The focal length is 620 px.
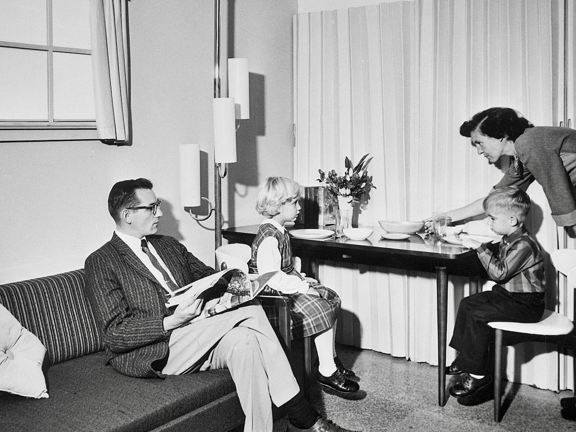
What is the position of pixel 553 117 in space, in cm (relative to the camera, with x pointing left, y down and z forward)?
(-153, -57, 366)

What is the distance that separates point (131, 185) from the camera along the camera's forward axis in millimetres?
2962

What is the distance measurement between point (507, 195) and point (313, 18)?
210 centimetres

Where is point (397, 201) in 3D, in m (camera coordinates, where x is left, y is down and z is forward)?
(-0.75, -0.10, 4.30)

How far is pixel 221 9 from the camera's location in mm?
4165

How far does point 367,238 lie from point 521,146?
1031mm

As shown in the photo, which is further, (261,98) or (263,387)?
(261,98)

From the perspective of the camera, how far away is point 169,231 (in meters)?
3.81

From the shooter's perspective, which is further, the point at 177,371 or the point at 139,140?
the point at 139,140

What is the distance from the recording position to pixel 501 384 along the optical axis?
10.6 feet

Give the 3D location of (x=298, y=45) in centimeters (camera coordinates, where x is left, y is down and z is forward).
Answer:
(-8, -129, 469)

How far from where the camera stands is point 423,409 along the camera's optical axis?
133 inches

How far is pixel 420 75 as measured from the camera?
4.12 meters

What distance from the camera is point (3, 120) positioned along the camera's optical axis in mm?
2909

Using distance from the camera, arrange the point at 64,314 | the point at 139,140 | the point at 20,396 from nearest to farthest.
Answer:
the point at 20,396
the point at 64,314
the point at 139,140

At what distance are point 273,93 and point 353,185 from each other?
1005 mm

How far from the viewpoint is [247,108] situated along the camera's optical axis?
4.06 metres

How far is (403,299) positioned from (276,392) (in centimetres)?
179

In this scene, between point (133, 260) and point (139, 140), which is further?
point (139, 140)

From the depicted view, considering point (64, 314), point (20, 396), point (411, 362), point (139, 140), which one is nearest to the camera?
point (20, 396)

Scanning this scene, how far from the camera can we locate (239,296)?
278 centimetres

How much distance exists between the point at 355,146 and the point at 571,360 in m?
1.94

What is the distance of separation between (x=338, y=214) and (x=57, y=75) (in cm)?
191
